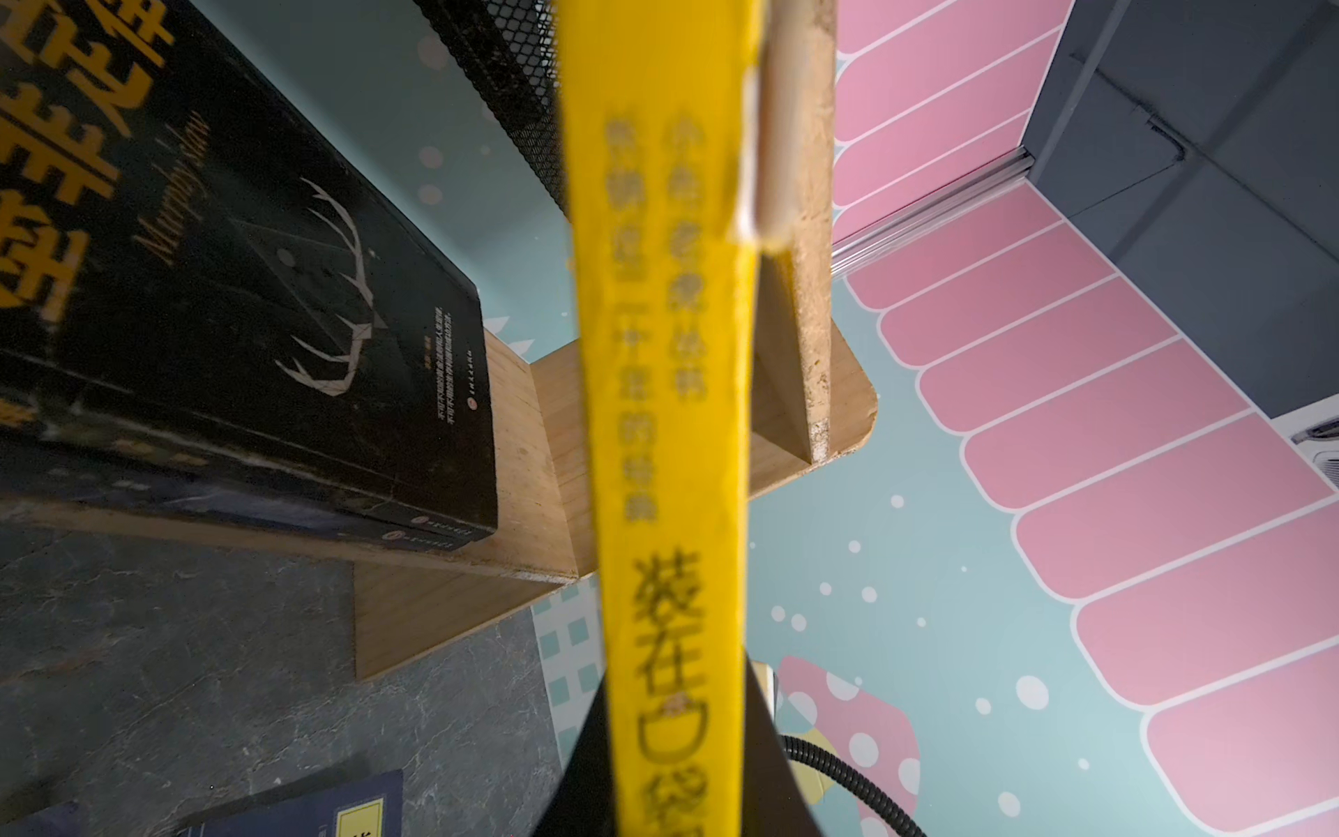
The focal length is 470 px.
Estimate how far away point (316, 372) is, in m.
0.16
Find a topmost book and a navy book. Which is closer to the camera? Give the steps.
Topmost book: pixel (244, 329), depth ~ 13.7 cm
Navy book: pixel (356, 809), depth ~ 33.1 cm
Depths: 13.7 < 33.1
Answer: topmost book
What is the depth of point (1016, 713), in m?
0.52
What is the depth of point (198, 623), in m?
0.31
